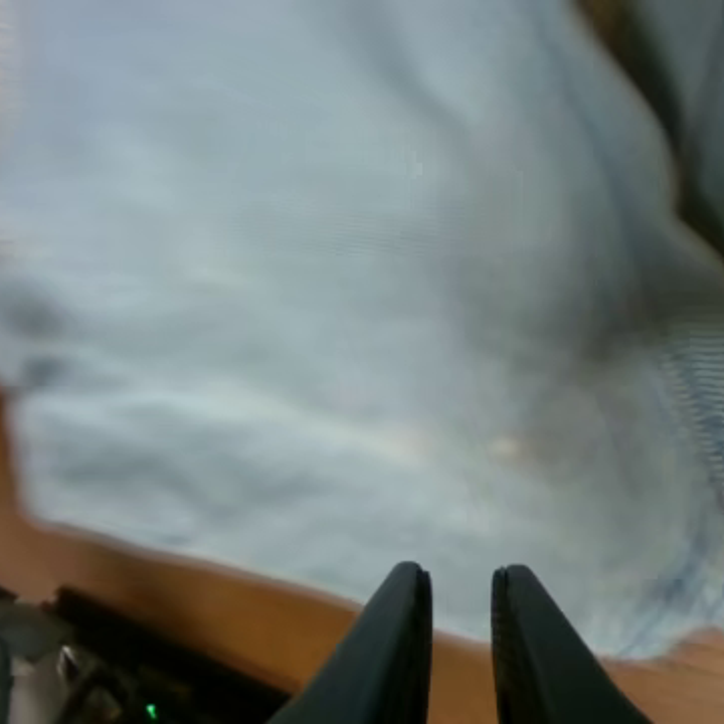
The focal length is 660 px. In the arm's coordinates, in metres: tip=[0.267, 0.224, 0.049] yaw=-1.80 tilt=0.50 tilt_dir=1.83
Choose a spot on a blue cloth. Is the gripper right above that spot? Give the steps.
Blue cloth: pixel (340, 302)
Where the gripper would land: (589, 357)
Gap right in the picture ≈ -0.066 m
Gap up in the picture ≈ -0.006 m, ignoring height (the point only appears above the landing spot because of the viewpoint)
Picture right, in the arm's axes = (cos(yaw), sin(yaw)) = (cos(-1.80), sin(-1.80)) = (-0.227, -0.974)
Picture up, in the arm's axes = (-sin(yaw), cos(yaw)) = (0.974, -0.227)
Move = gap right × picture right + gap up × picture up = -0.066 × (-0.227, -0.974) + (-0.006) × (0.974, -0.227) = (0.009, 0.066) m
Target = tip + move = (0.267, 0.224) + (0.009, 0.066) = (0.276, 0.290) m
Distance to move = √(0.009² + 0.066²) = 0.067 m
Lined up (within 0.02 m)? 0.067 ≥ 0.02, so no
